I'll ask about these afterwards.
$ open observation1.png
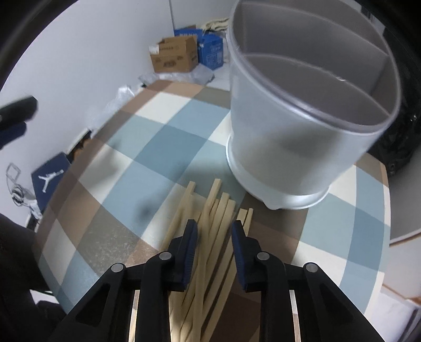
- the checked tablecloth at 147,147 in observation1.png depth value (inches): 6.9
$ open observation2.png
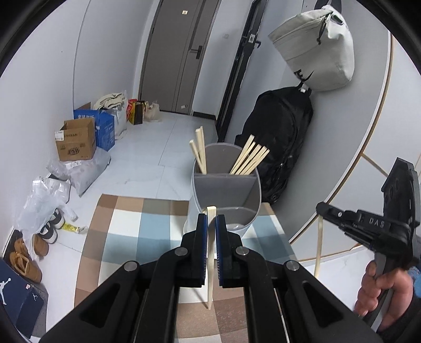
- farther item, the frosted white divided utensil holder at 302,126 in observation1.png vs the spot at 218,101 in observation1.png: spot at 218,101 in observation1.png
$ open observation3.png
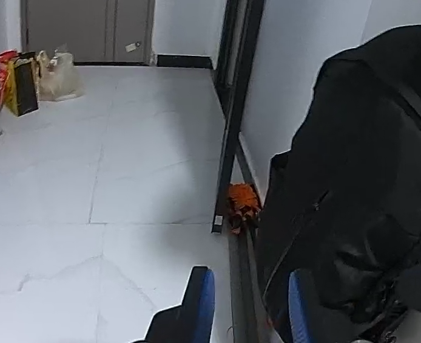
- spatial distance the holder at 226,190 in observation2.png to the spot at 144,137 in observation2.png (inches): 57.1
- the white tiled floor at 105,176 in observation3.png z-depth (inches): 51.9
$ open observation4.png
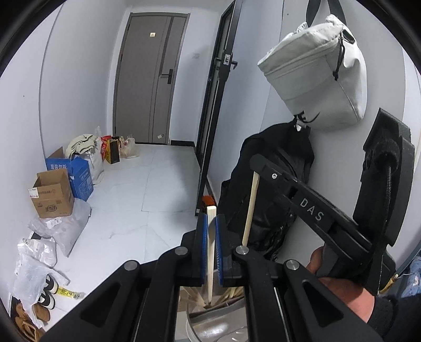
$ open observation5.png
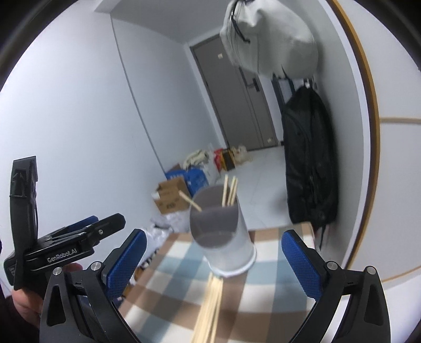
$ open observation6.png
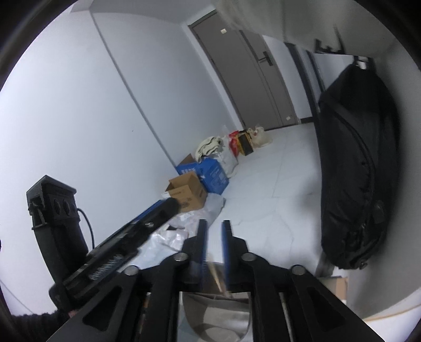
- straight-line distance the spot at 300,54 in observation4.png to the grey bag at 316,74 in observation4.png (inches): 1.7
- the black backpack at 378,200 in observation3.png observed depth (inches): 13.2
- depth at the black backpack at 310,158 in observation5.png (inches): 13.5
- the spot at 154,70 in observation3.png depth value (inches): 88.3
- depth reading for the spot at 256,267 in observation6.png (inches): 3.0
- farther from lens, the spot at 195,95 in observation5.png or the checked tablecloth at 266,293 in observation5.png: spot at 195,95 in observation5.png
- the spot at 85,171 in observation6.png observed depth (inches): 30.5
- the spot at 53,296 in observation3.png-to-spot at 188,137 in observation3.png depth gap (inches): 29.1
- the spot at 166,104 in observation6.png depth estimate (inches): 52.9
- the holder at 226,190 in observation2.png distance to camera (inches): 10.3
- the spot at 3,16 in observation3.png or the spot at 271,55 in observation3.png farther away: spot at 3,16 in observation3.png
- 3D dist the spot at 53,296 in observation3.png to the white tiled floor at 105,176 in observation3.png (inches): 21.0
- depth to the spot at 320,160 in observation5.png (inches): 13.5
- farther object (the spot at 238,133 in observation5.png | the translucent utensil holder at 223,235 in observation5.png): spot at 238,133 in observation5.png
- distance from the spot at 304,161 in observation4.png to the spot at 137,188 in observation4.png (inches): 49.4
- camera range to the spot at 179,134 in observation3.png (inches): 63.6
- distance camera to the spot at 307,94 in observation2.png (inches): 15.4
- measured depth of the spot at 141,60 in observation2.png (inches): 66.9
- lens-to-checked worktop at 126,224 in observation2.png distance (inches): 11.3
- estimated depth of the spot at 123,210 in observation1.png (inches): 5.5
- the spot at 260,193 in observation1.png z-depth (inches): 5.0
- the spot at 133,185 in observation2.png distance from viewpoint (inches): 37.4
